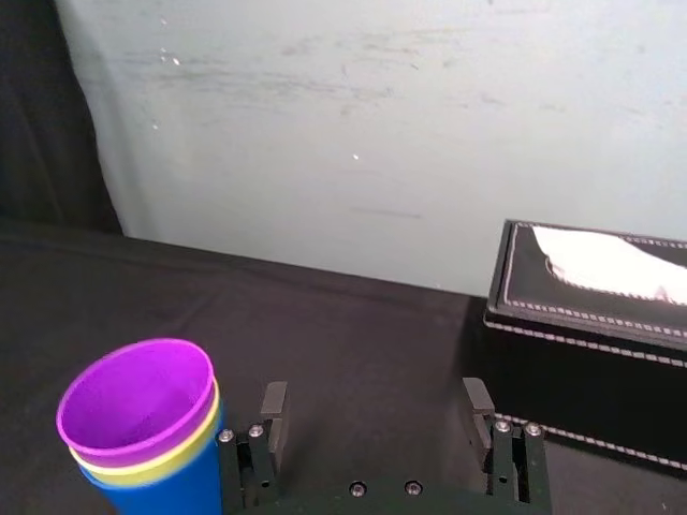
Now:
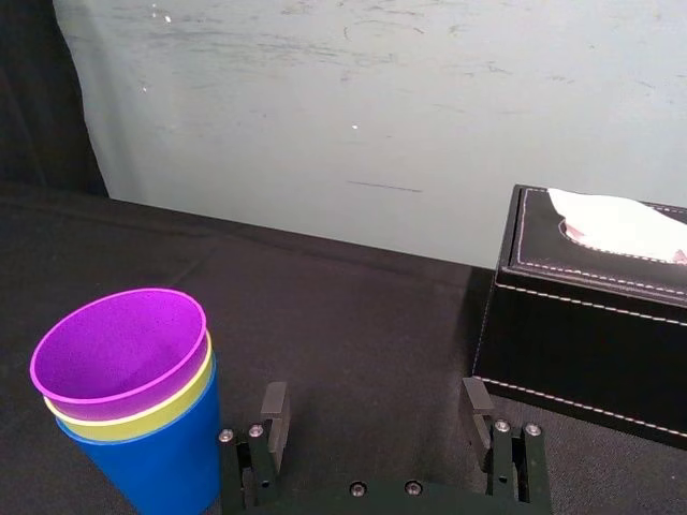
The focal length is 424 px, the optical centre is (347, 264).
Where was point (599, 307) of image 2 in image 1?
[582, 345]
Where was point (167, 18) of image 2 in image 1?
[176, 61]
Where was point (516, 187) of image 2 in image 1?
[507, 222]
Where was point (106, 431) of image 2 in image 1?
[124, 479]
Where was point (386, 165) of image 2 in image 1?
[388, 193]
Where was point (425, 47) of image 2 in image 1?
[420, 82]
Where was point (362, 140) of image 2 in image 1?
[363, 169]
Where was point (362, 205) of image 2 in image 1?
[366, 231]
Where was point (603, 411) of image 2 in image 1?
[595, 441]
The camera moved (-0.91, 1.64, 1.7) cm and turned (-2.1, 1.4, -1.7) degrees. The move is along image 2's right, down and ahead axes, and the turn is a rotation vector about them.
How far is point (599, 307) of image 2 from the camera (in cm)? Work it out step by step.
In image 1: (582, 345)
Lens distortion: small
Without the rotation = (582, 345) rotated by (2.1, -1.4, 1.7) degrees = (565, 335)
Parallax in x = 565 - 599 = -34 px
Pixels from centre = 565 - 347 = 218 px
Depth = (focal length · move right - pixels from centre · move ahead) / parallax = (424 · (-0.91) - 218 · 1.7) / (-34) = (-385.84 - 370.6) / (-34) = -756.44 / (-34) = 22.2 cm
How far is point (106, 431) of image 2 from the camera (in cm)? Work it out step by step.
In image 1: (124, 479)
Lens distortion: small
Without the rotation = (124, 479) rotated by (2.1, -1.4, 1.7) degrees = (109, 456)
Parallax in y = 456 - 431 = 25 px
Pixels from centre = 456 - 264 = 192 px
Depth = (focal length · move down - pixels from centre · move ahead) / parallax = (424 · 1.64 - 192 · 1.7) / 25 = (695.36 - 326.4) / 25 = 368.96 / 25 = 14.8 cm
